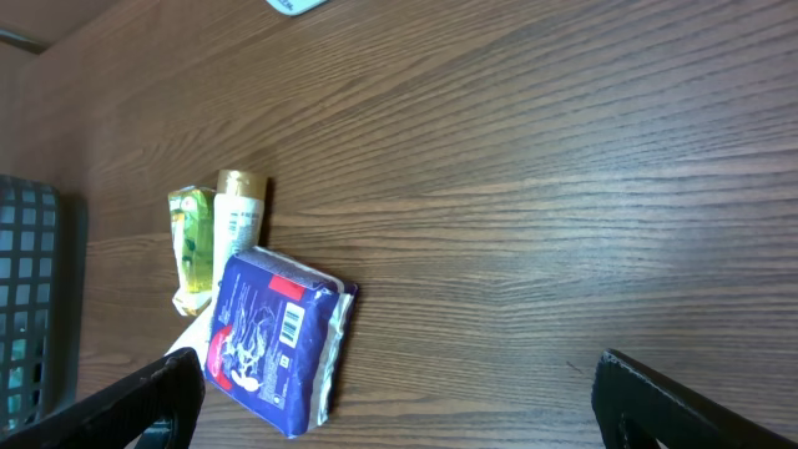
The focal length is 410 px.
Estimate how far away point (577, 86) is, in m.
0.28
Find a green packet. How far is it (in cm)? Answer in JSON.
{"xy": [192, 198], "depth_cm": 42.4}
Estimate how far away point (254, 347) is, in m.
0.34
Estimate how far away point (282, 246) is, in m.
0.41
